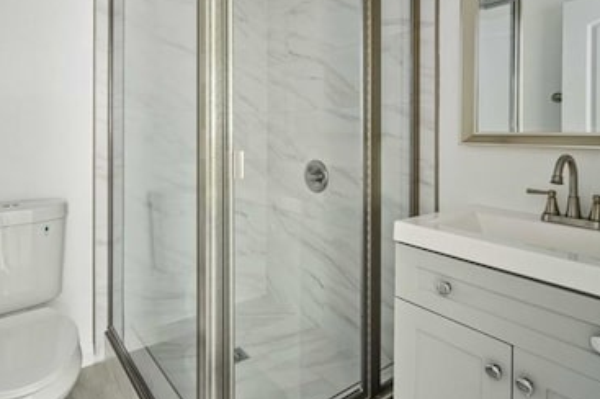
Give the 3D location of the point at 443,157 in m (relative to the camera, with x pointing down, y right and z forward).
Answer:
(-0.18, 0.56, 1.72)

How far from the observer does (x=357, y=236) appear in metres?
1.65

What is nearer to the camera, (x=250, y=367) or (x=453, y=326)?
(x=453, y=326)

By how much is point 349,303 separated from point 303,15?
1.21 metres

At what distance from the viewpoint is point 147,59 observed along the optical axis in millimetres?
1516

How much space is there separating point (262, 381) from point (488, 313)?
0.79 metres

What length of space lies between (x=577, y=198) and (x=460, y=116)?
47cm

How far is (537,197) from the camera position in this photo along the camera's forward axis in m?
1.49

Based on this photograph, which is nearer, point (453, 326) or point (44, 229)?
point (453, 326)

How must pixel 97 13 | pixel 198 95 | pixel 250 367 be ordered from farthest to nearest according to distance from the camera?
pixel 97 13 > pixel 250 367 > pixel 198 95

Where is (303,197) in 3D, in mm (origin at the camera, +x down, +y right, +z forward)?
(-22, -1, 1775)

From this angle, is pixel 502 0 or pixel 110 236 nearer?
pixel 502 0

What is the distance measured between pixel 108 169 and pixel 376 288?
135 centimetres

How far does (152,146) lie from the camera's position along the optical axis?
1540mm

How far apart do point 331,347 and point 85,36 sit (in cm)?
178

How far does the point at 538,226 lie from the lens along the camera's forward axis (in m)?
1.39

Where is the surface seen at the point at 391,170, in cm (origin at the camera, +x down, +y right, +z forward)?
(-13, 36, 172)

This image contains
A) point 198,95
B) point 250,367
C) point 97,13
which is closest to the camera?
point 198,95

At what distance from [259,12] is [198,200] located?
0.73 meters

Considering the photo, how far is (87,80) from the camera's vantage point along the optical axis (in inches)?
69.6

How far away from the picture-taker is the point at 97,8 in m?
1.75

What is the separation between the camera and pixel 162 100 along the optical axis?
4.68ft

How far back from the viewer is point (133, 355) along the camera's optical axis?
1.77 metres
